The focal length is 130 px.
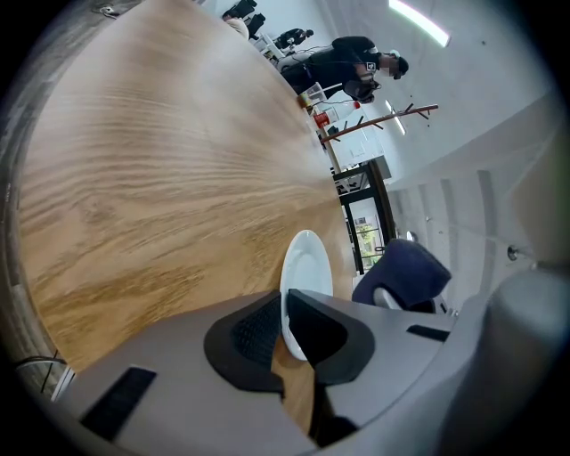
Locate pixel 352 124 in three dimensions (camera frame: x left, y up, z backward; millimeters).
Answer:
(-2355, 3463, -3649)

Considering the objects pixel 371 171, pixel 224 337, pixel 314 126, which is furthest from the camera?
pixel 371 171

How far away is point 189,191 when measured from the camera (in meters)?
0.068

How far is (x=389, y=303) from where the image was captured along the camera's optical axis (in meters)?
0.115

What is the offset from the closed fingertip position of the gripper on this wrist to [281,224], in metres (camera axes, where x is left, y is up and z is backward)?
(0.009, 0.055, -0.037)

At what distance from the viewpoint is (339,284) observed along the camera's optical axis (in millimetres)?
308

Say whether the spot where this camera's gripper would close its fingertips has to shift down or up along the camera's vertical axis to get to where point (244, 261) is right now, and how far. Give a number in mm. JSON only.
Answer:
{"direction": "up", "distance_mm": 28}

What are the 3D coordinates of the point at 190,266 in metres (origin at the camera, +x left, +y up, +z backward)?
(0.049, -0.022, -0.062)

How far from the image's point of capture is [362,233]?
463.0 centimetres

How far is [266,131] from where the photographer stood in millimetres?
165

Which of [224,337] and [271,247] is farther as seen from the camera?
[271,247]

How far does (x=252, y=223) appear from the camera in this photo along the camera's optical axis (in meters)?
0.110

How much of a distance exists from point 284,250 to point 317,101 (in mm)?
692

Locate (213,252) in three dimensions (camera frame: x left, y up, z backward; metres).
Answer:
(0.042, -0.016, -0.075)

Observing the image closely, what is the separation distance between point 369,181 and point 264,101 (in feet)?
2.320

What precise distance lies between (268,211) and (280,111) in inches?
10.06

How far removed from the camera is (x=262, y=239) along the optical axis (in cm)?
11.5

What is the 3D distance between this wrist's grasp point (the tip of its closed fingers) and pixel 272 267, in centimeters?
2.5

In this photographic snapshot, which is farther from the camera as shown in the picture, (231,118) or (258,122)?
(258,122)

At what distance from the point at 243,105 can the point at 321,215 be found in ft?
0.803

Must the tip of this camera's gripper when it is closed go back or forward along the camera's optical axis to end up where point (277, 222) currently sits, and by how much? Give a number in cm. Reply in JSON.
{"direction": "forward", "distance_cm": 3.1}

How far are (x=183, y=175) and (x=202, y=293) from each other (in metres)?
0.069

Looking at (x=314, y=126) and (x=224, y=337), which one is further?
(x=314, y=126)

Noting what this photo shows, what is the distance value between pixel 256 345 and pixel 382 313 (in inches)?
2.87

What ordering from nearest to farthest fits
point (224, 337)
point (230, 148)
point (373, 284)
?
point (224, 337) → point (230, 148) → point (373, 284)

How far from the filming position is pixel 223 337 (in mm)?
46

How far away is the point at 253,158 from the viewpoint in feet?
0.417
